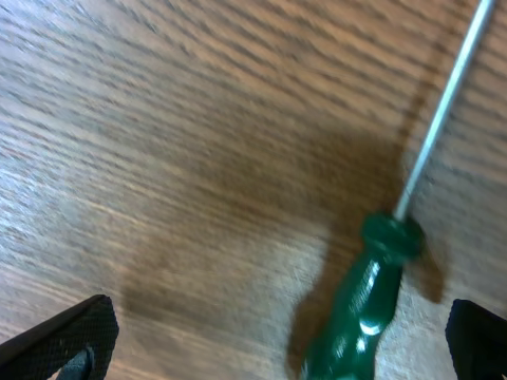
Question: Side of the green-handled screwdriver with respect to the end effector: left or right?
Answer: The green-handled screwdriver? right.

